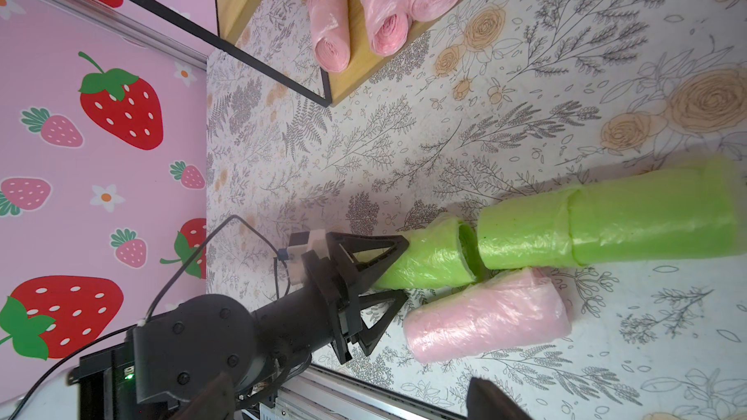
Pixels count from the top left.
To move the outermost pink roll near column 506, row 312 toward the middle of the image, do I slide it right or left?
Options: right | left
left
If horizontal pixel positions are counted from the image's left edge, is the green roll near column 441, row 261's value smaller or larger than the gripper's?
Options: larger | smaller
larger
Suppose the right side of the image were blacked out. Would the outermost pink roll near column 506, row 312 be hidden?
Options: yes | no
yes
